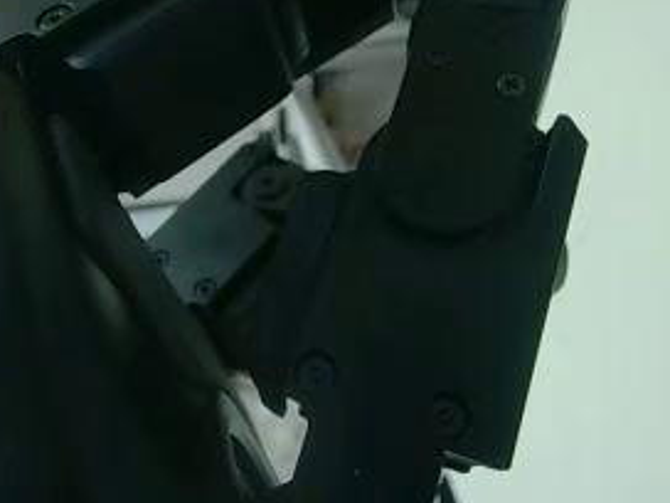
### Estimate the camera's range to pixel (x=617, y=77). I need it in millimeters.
I'd say 334 mm.

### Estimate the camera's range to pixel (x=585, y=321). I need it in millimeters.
I'd say 397 mm.

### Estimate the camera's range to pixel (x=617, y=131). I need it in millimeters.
I'd say 340 mm.

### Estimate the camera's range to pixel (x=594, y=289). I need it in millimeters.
I'd say 382 mm.

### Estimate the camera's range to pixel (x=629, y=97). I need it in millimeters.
I'd say 328 mm.

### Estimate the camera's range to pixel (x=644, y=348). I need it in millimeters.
I'd say 345 mm.

